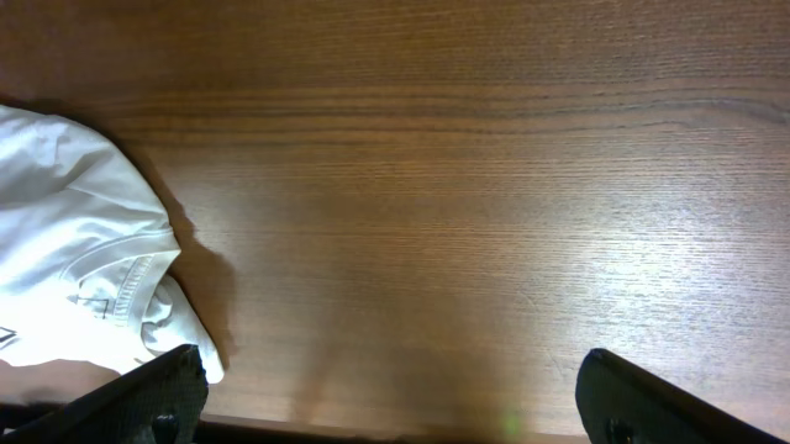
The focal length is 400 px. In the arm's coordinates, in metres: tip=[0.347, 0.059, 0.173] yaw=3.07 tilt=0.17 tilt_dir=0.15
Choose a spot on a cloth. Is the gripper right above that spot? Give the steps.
Cloth: at (89, 246)
Going straight down, the gripper lands at: (439, 148)
Offset right in the picture ≈ -0.255 m
Offset up in the picture ≈ -0.078 m
Picture right, in the arm's axes = (cos(yaw), sin(yaw)) = (cos(3.07), sin(3.07)) = (-0.997, 0.072)
Picture up, in the arm's axes = (-sin(yaw), cos(yaw)) = (-0.072, -0.997)
Move = offset right × picture right + offset up × picture up = -0.255 × (-0.997, 0.072) + (-0.078) × (-0.072, -0.997) = (0.260, 0.059) m
Goal = tip + move = (0.347, 0.059) + (0.260, 0.059) = (0.607, 0.118) m
Length of the move = √(0.260² + 0.059²) = 0.267 m
Lined up (within 0.02 m)? 0.267 ≥ 0.02, so no
